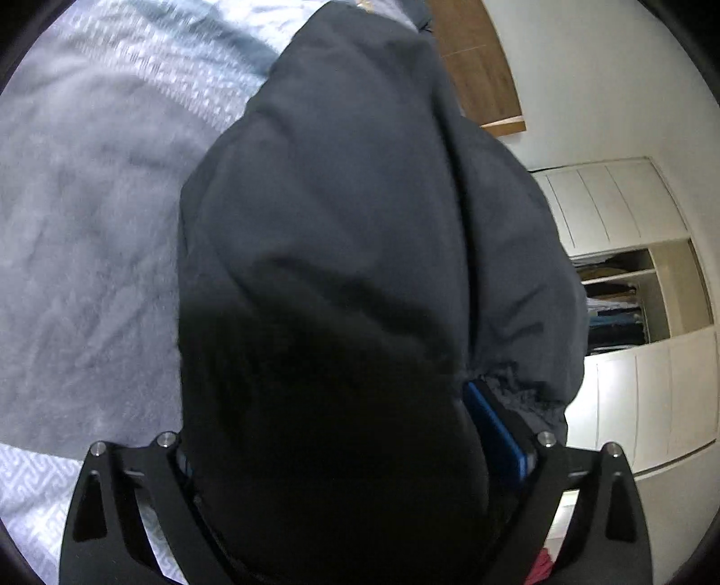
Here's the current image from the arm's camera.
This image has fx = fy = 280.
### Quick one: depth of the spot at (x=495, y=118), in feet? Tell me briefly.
Estimated at 4.1 feet.

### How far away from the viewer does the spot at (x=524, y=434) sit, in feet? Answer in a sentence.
It's roughly 0.2 feet from the lens.

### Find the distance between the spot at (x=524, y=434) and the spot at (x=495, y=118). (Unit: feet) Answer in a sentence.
I get 6.0 feet.

